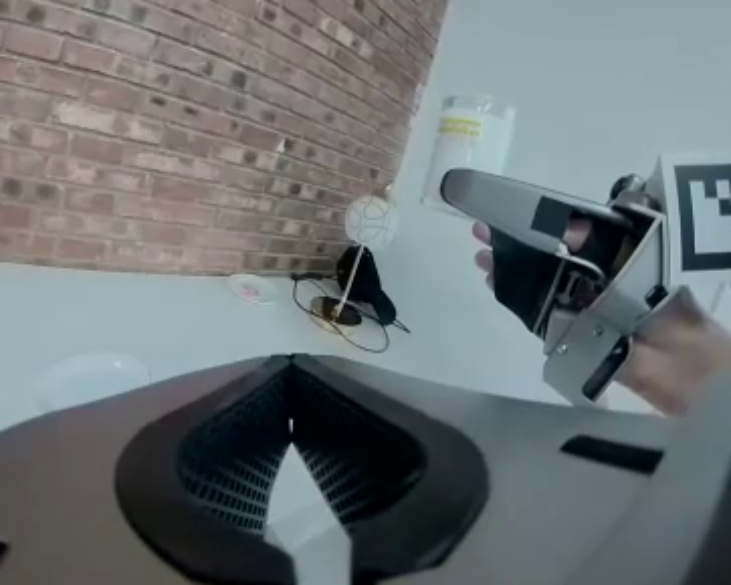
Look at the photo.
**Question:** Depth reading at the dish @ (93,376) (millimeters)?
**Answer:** The distance from the camera to the dish @ (93,376) is 355 millimetres.

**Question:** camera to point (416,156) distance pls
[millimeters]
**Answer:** The camera sees point (416,156) at a depth of 1095 millimetres.

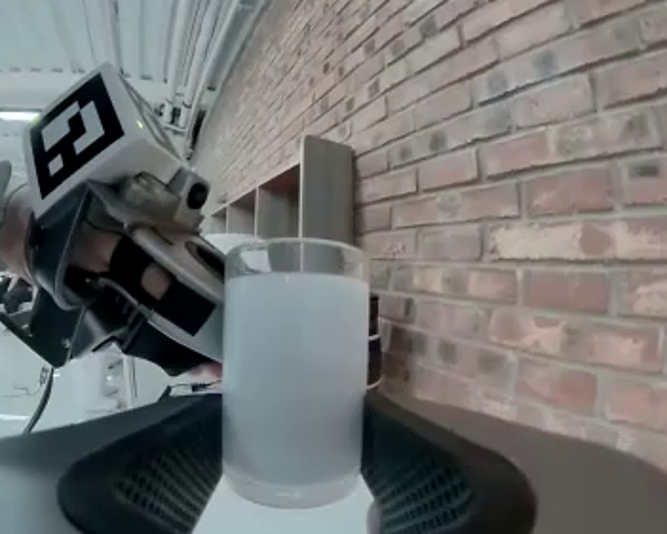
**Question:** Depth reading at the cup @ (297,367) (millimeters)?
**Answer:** The distance from the camera to the cup @ (297,367) is 83 millimetres.

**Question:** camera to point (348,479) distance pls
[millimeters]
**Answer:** The camera sees point (348,479) at a depth of 87 millimetres.

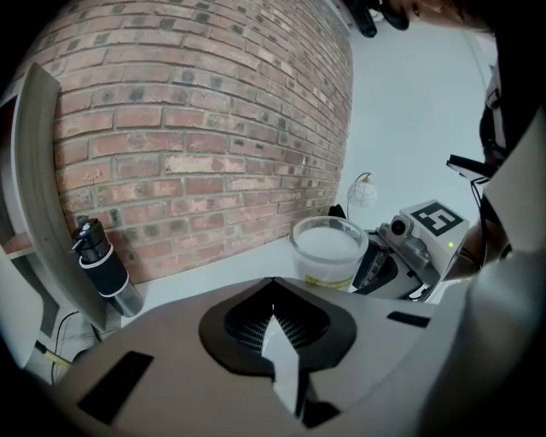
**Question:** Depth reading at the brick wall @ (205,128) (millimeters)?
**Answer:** The distance from the camera to the brick wall @ (205,128) is 281 millimetres.

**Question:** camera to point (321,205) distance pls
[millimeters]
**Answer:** The camera sees point (321,205) at a depth of 876 millimetres.

